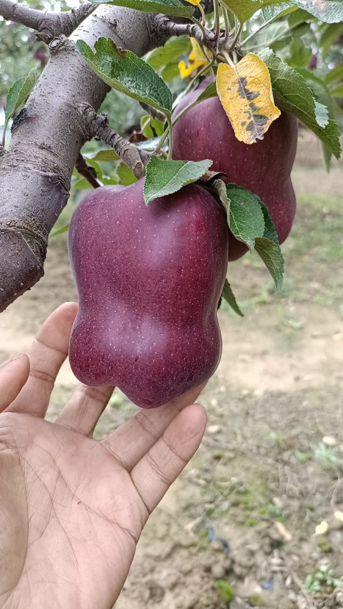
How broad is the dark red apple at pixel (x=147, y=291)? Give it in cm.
6.7 centimetres.

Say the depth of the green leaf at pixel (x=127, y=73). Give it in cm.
30.9 centimetres.

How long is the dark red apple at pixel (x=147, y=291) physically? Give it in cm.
10.7 centimetres.

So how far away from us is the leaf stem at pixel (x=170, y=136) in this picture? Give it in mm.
329 millimetres.

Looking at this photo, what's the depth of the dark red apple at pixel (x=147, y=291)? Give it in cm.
32.9 centimetres.

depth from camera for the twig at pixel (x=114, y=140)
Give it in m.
0.334 metres.

